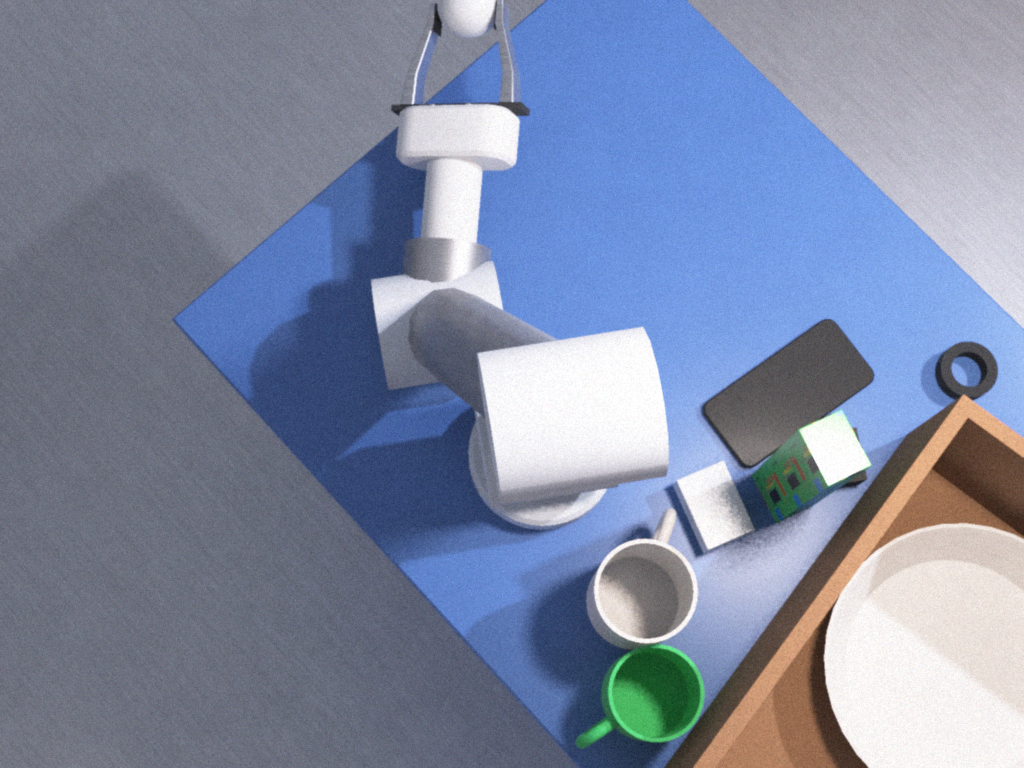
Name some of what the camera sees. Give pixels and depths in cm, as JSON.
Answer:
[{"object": "phone", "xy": [788, 392], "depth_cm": 137.7}]

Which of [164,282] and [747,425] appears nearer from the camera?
[747,425]

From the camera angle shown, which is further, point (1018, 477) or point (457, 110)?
point (457, 110)

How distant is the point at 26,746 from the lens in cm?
201.4

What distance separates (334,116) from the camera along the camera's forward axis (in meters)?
2.211

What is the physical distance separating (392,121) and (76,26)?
0.484 meters

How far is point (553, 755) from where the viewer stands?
2020 millimetres

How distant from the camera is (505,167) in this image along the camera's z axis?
135.1cm

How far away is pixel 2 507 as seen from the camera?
81.96 inches

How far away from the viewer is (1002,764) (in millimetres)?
1310

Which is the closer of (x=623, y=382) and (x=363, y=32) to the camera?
(x=623, y=382)

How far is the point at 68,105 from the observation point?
7.249 ft

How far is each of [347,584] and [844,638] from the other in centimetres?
90.1

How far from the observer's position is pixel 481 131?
131.7cm

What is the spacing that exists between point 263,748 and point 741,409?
0.951 m

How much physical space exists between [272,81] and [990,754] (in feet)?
4.598

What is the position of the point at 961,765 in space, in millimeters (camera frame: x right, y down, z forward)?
(383, 325, 1309)

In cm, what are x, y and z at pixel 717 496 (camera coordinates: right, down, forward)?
(17.8, 9.8, 133.4)
